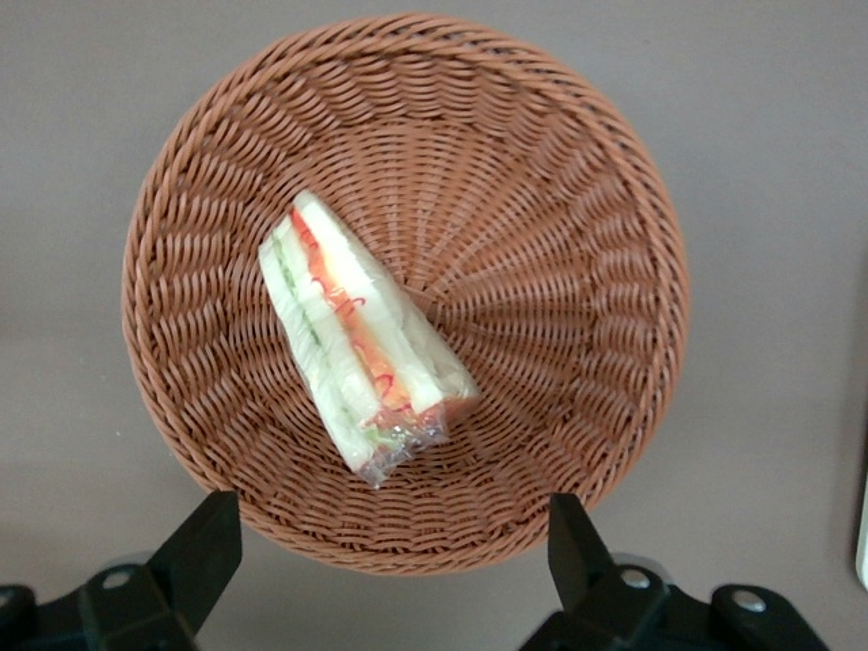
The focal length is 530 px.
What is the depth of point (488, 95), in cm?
26.4
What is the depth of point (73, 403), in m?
0.342
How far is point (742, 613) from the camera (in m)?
0.092
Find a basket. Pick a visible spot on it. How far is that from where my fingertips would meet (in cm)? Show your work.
Where the fingertips would meet: pixel (398, 501), depth ≈ 16.3 cm
Basket: pixel (570, 176), depth ≈ 28.2 cm
Ahead = object depth - fingertip depth = 28.2 - 16.3 = 11.9 cm
Right of the fingertips ≈ 8.3 cm
Down from the fingertips ≈ -13.6 cm
Total distance = sqrt(ahead^2 + right^2 + down^2) = sqrt(11.9^2 + 8.3^2 + (-13.6)^2) = 19.9 cm
